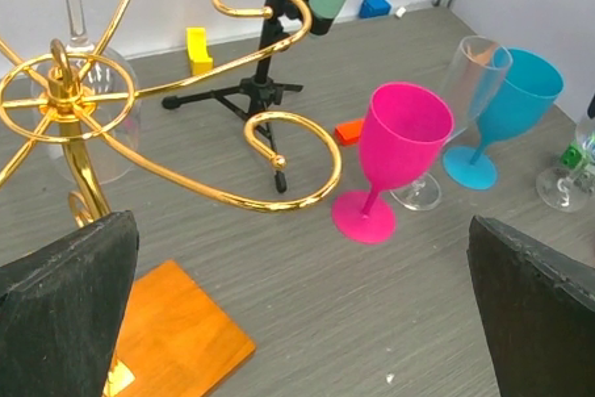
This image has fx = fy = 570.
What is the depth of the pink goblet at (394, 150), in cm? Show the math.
Physical size ≈ 18.4 cm
Endpoints: (351, 237), (425, 88)
Size in pixels = √((425 - 351)² + (237 - 88)²) = 166 px
Depth = focal length × physical size / size in pixels = 570 × 18.4 / 166 = 63.2 cm
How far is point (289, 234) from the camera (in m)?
0.615
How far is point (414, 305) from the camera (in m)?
0.585
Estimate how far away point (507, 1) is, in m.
0.958
